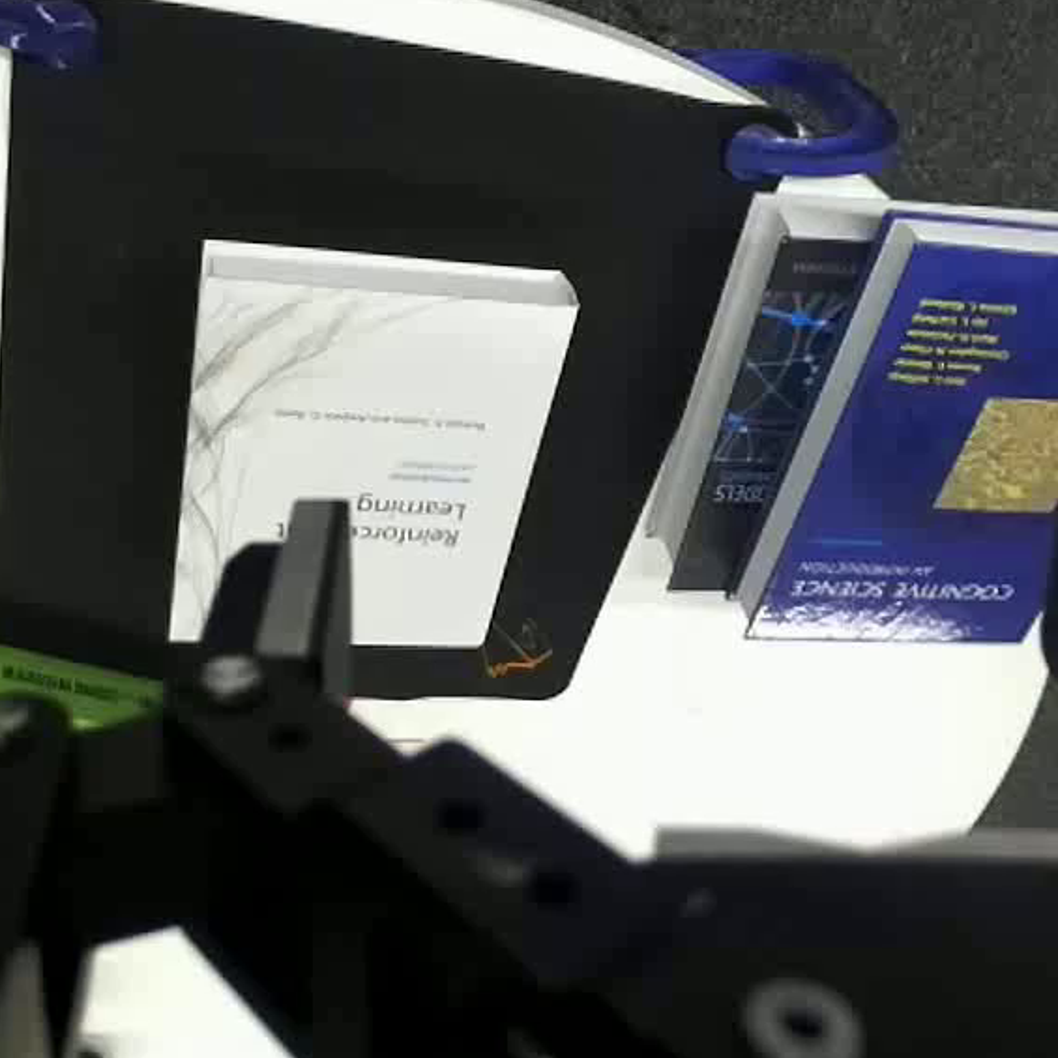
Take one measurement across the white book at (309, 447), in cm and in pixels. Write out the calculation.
True size ≈ 18.1 cm
Edges: (188, 436), (533, 469)
Size in pixels = √((533 − 188)² + (469 − 436)²) = 347 px
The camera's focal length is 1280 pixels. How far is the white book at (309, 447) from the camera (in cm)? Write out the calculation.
Distance = focal length × true size / size in pixels = 1280 × 18.1 / 347 = 66.8 cm
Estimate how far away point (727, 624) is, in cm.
83.7
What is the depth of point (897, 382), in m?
0.652
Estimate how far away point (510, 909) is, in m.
0.082
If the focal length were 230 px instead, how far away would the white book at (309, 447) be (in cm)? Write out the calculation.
Distance = focal length × true size / size in pixels = 230 × 18.1 / 347 = 12.0 cm
